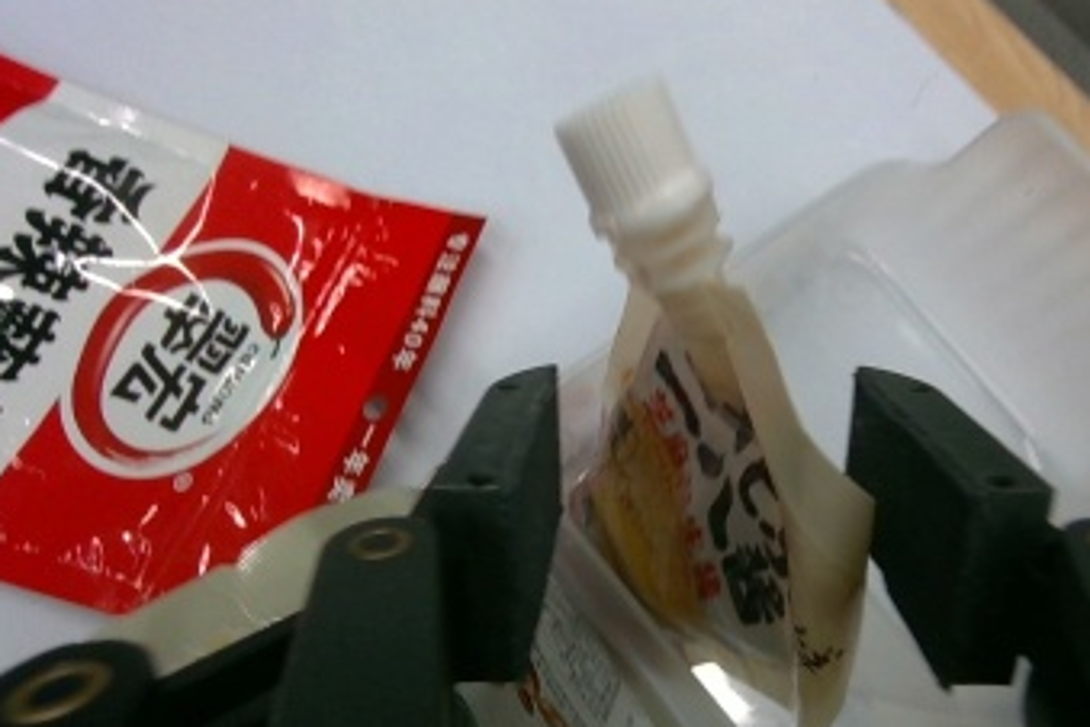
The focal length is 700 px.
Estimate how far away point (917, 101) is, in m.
0.34
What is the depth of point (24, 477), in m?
0.20
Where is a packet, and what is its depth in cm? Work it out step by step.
Location: (207, 294)
Endpoints: (64, 597), (221, 141)
Apparent size = √((221 - 64)² + (597 - 141)²) = 482 px
True size ≈ 15.9 cm
Distance = focal length · true size / apparent size = 700 · 15.9 / 482 = 23.1 cm
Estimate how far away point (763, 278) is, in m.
0.28
